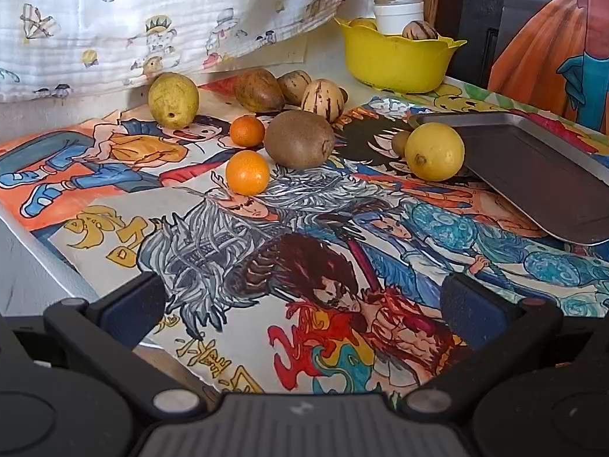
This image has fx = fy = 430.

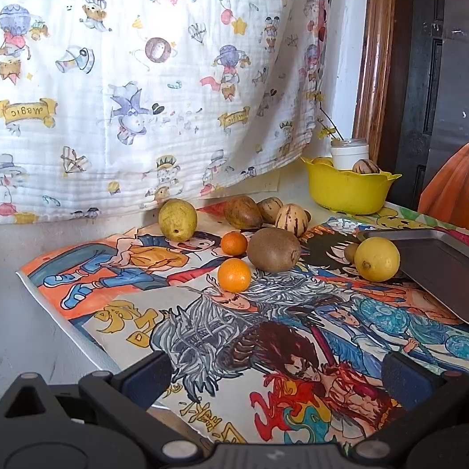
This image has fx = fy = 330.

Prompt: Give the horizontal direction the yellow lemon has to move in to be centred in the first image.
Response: left

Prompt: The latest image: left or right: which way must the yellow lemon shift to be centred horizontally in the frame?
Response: left

